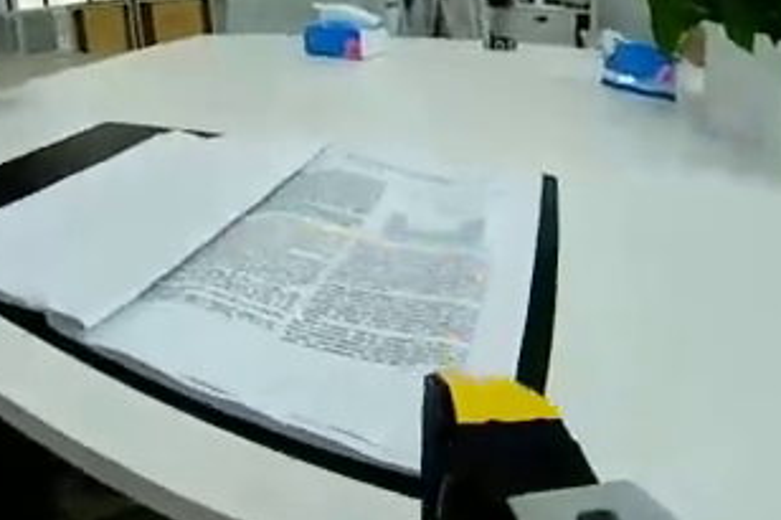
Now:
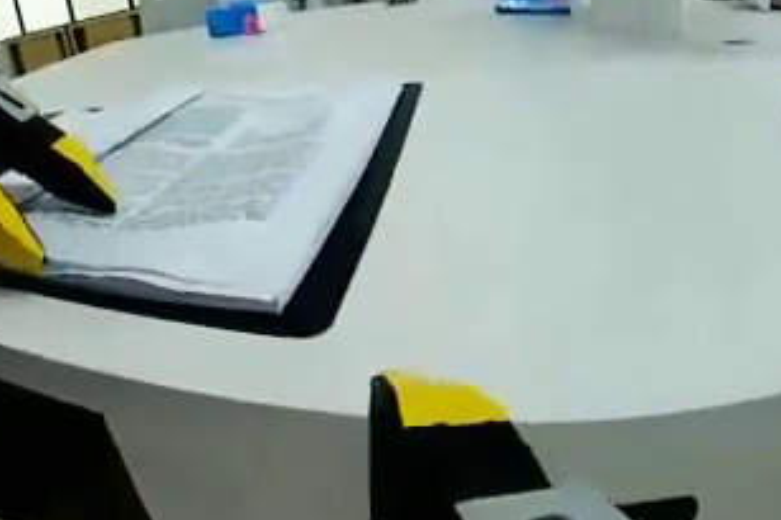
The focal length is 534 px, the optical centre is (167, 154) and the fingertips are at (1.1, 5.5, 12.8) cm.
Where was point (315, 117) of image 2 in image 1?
[470, 221]
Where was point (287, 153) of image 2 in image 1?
[455, 269]
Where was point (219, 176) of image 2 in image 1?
[385, 283]
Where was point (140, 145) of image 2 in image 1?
[284, 212]
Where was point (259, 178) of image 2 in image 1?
[439, 305]
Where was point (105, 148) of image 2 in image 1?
[245, 204]
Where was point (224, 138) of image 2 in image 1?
[374, 220]
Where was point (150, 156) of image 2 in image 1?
[300, 229]
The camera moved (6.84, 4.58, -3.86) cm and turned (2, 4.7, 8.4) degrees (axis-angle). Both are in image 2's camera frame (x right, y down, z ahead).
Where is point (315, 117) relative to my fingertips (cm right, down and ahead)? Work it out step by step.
Match in image 1: (470, 221)
Lens distortion: too large to triangulate
Estimated depth: about 35.0 cm
Right of the camera: about 10.0 cm
Down from the camera: about -2.5 cm
From the fingertips = (right, down, depth) - fingertips = (10.0, -2.5, 35.0) - (1.1, 5.5, 12.8) = (8.9, -8.0, 22.2) cm
Is that point where the fingertips would close? no
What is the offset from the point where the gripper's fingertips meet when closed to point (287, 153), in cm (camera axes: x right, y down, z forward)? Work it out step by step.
Match in image 1: (455, 269)
Lens distortion: too large to triangulate
Estimated depth: about 29.7 cm
Right of the camera = (x - centre x) * depth / focal length = (287 - 167) * 29.7 / 534 = 6.7 cm
Down from the camera = (y - centre y) * depth / focal length = (153 - 154) * 29.7 / 534 = -0.1 cm
From the fingertips = (right, down, depth) - fingertips = (6.7, -0.1, 29.7) - (1.1, 5.5, 12.8) = (5.6, -5.6, 16.9) cm
Is that point where the fingertips would close? no
